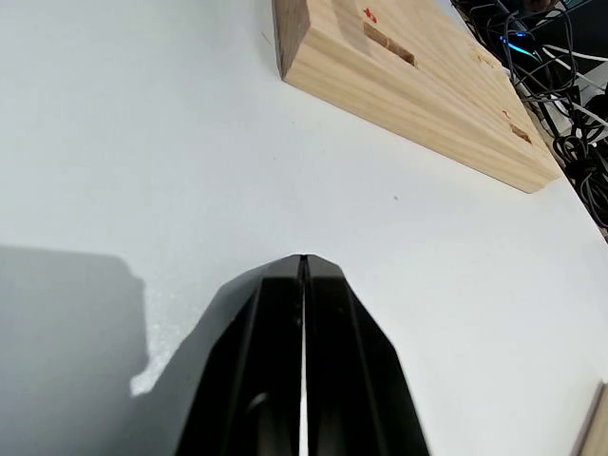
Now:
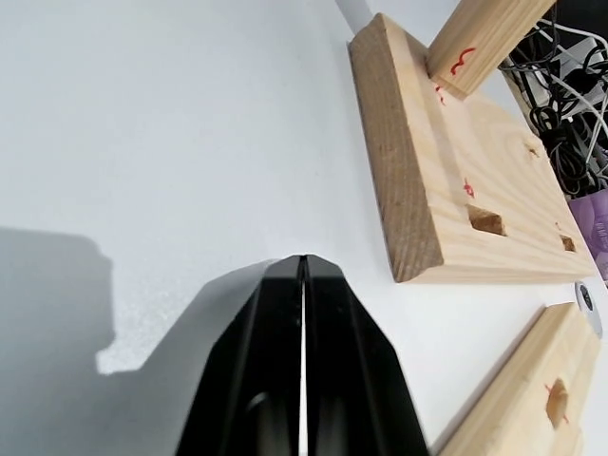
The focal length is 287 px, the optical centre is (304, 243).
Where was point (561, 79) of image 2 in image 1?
[585, 105]
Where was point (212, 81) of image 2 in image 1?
[183, 160]
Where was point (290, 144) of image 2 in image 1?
[280, 226]
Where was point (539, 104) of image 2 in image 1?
[563, 134]
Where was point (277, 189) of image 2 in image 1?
hidden
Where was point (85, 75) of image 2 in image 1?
[9, 176]
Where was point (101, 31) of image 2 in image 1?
[40, 116]
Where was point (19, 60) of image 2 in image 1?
out of view
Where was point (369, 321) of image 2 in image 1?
on the gripper
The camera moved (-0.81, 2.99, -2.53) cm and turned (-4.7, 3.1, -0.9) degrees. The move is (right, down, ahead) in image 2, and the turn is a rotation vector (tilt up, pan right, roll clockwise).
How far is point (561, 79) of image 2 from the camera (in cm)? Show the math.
Same point in image 1: (585, 105)
Lens distortion: small
Corrected for the turn = (585, 105) rotated by (4.7, -3.1, 0.9) degrees = (569, 87)
Shift in x = 569 - 561 = 8 px, too small to triangulate
Estimated depth ≈ 49.5 cm
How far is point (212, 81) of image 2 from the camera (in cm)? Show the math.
Same point in image 1: (183, 160)
Lens distortion: small
Corrected for the turn = (183, 160) rotated by (4.7, -3.1, 0.9) degrees = (162, 129)
Shift in x = 162 - 212 = -50 px
Pixels from centre = 162 - 304 = -142 px
Depth = (focal length × move right - pixels from centre × move ahead) / shift = (287 × (-0.81) - (-142) × (-2.53)) / (-50) = (-232.47 - 359.26) / (-50) = -591.73 / (-50) = 11.8 cm
